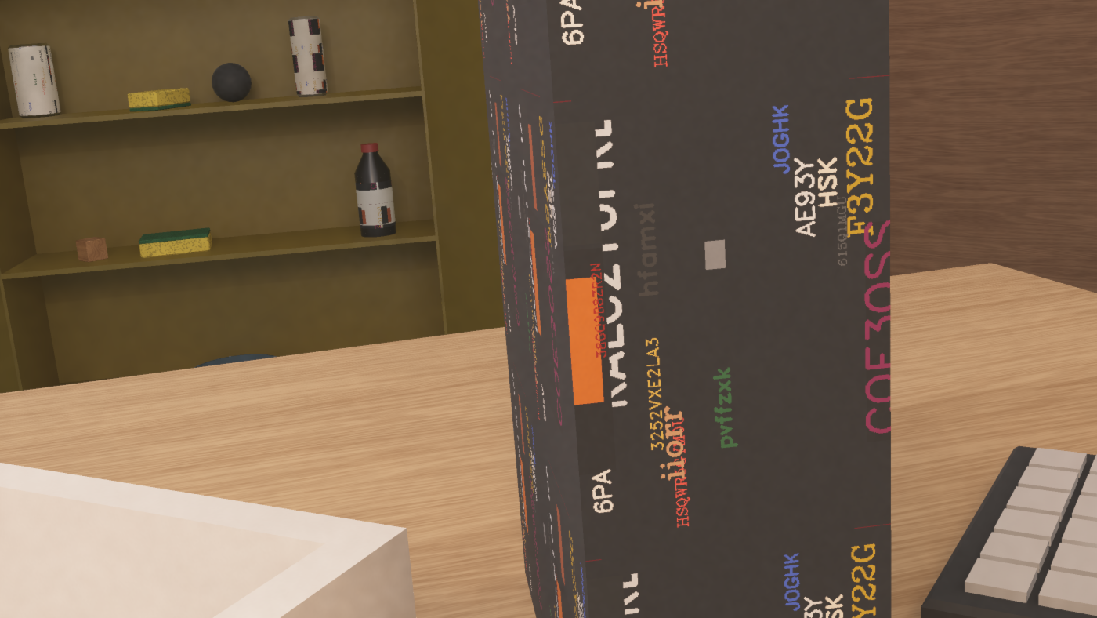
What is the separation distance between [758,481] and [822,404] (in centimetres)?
1.8

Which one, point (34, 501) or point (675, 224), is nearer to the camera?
point (675, 224)

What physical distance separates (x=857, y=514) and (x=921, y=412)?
30.8cm

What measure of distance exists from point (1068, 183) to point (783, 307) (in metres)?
2.376

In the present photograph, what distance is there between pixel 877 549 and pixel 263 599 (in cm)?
11.4

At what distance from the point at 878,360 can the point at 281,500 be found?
306mm

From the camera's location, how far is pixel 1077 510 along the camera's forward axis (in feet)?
1.187

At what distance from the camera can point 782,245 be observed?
8.05 inches

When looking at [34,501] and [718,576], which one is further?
[34,501]

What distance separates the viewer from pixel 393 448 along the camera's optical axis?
0.511 m

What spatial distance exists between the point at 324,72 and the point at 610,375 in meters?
1.913

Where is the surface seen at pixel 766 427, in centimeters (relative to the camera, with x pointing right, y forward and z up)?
(3.9, 21.2, -2.1)

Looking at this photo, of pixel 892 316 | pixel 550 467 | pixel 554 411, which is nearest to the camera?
pixel 554 411

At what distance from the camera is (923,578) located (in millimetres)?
362

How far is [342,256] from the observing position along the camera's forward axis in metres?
2.181

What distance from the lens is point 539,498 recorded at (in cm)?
29.9

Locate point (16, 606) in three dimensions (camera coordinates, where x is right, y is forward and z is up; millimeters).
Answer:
(-132, 292, -74)

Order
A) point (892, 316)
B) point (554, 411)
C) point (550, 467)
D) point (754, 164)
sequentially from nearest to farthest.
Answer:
point (754, 164) → point (554, 411) → point (550, 467) → point (892, 316)

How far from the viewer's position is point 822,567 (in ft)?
0.720

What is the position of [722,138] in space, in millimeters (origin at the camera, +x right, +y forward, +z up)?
(30, 199, 29)

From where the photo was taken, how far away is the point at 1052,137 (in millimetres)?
2348

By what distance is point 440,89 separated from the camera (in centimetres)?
189.1
